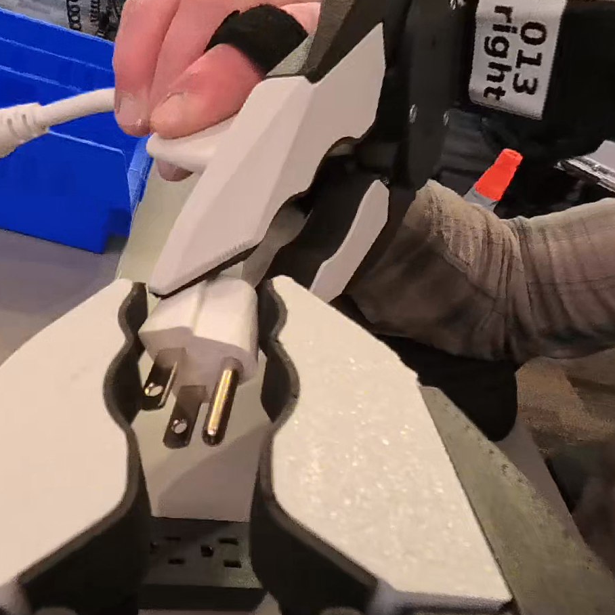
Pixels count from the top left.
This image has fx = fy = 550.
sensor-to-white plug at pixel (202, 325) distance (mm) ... 116
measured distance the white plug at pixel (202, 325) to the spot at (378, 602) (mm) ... 68
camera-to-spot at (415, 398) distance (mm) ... 94
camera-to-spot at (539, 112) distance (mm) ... 214
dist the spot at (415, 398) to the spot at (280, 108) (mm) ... 80
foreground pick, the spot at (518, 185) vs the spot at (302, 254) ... spot at (302, 254)
